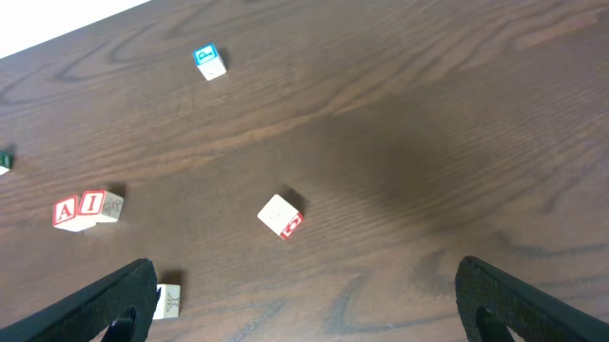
- object width the red-and-white block at <280, 215>: 37 millimetres
- farther from lens, the pale cube at <167, 304> or the red-lettered block at <68, 221>: The red-lettered block
- spatial distance the pale cube at <167, 304> to the red-lettered block at <68, 221>: 160 millimetres
- the red-and-white block at <280, 215> depth (from camera): 301 millimetres
